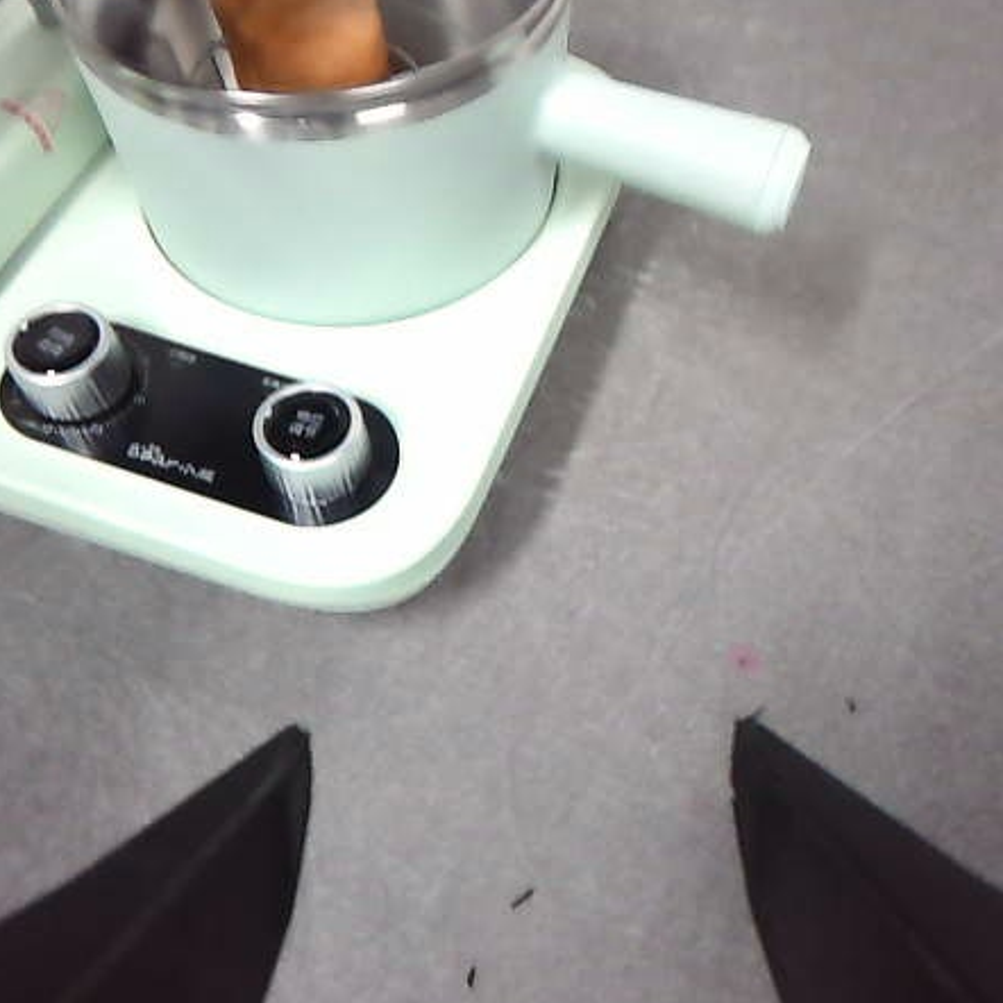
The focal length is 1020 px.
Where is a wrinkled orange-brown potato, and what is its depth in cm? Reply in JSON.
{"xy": [298, 21], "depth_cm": 30.8}
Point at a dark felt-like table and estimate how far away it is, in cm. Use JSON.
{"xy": [951, 541], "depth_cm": 37.1}
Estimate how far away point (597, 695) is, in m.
0.343
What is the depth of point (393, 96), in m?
0.276
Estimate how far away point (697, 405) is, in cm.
40.2
